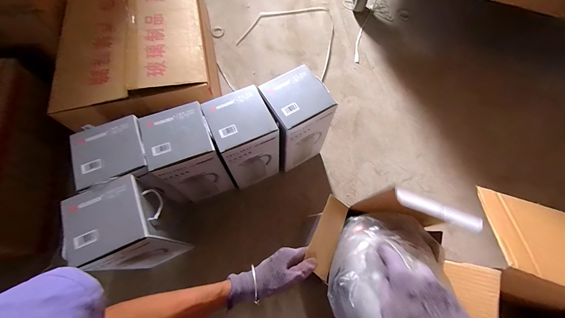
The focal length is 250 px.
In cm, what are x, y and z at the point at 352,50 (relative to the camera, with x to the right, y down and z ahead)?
(29.1, -45.1, 104.6)

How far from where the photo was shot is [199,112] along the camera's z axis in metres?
0.60

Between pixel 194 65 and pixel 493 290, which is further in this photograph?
pixel 194 65

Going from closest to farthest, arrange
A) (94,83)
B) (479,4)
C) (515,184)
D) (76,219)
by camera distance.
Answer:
(76,219), (94,83), (515,184), (479,4)

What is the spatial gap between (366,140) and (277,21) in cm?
64.7

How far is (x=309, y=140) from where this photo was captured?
71.2 centimetres

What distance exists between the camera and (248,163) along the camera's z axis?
2.195 feet

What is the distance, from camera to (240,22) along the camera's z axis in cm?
105.2

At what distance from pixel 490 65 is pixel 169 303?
1413 millimetres

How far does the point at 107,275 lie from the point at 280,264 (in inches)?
20.43

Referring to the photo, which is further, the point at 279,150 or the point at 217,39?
the point at 217,39

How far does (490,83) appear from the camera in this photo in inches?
42.73

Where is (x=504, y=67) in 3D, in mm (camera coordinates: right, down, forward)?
(940, -388, 1061)

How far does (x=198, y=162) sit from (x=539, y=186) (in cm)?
109.7

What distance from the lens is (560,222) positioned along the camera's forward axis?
0.55 metres

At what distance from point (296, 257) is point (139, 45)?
2.211 feet

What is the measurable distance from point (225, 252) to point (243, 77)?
0.63 meters

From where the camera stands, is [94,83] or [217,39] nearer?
[94,83]

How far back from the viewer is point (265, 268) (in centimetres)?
40.4

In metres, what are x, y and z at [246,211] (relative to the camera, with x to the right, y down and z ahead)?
(-0.114, 0.169, 0.802)

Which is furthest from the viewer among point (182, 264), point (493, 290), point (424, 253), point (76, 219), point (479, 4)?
point (479, 4)

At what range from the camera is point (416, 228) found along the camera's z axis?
431 mm

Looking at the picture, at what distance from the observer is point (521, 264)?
456 mm
